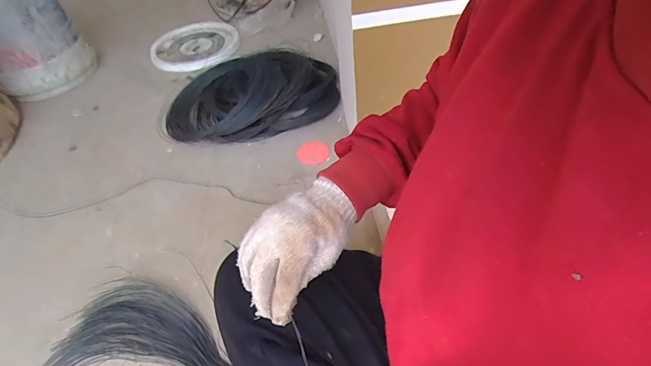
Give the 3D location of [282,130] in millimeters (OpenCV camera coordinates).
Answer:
(-104, -126, 924)

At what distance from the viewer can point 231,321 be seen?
1.453 ft

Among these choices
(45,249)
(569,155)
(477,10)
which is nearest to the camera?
(569,155)

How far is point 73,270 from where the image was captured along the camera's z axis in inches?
28.25

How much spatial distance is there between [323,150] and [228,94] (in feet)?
0.931

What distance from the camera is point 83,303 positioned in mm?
678

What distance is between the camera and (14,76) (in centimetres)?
96.3

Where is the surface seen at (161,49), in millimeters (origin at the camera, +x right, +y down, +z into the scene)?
(-517, -420, 1210)

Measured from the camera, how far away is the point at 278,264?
1.114 ft

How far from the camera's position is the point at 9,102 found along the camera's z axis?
973 mm

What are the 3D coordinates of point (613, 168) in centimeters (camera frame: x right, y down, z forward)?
(10.3, -0.5, 13.7)

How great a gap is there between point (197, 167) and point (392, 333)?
2.334 feet

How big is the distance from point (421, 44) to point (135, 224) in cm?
70.1

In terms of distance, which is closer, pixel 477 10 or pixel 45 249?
pixel 477 10

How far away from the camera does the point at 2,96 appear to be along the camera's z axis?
3.256 feet

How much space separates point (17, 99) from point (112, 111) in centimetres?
24.6

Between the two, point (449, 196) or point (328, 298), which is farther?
point (328, 298)

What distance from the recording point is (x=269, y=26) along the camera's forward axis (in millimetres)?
1348

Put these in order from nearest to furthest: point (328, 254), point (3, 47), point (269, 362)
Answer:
point (328, 254) → point (269, 362) → point (3, 47)

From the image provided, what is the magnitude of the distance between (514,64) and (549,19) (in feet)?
0.077

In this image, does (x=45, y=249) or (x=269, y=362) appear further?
(x=45, y=249)

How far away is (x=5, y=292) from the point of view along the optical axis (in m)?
0.701

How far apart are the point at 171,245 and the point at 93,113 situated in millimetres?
498
